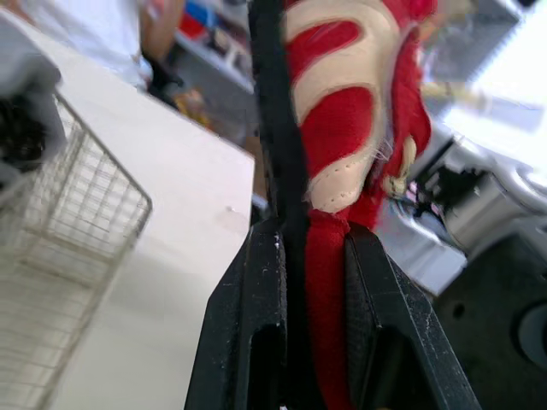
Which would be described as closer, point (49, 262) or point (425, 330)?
point (425, 330)

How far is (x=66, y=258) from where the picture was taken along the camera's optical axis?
307 millimetres

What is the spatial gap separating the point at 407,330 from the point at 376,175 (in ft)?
0.142

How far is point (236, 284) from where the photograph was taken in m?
0.068

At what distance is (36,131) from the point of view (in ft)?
0.536

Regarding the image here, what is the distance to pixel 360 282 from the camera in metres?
0.066

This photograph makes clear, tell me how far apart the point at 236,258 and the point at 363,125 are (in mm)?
45

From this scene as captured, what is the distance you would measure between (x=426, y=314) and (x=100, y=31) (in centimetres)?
104.5

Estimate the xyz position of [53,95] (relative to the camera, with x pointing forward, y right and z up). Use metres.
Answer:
(0.170, -0.113, 0.054)

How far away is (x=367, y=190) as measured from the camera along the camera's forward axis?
0.295 feet

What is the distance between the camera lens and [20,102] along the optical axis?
15.7 centimetres

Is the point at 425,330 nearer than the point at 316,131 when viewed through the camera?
Yes

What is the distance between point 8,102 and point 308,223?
0.157 meters

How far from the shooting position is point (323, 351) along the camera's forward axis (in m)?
0.070

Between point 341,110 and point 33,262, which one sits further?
point 33,262

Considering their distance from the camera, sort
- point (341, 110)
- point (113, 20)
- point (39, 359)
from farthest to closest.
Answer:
point (113, 20), point (39, 359), point (341, 110)

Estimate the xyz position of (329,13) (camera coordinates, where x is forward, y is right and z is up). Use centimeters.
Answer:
(9.8, 1.6, 5.5)

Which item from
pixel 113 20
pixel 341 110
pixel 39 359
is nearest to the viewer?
pixel 341 110

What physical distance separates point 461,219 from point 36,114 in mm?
279

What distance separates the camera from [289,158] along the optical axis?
92 mm

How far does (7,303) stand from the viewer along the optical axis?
0.252 meters

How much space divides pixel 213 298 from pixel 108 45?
1.013 metres

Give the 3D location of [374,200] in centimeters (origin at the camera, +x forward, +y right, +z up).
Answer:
(9.2, 2.7, 0.0)
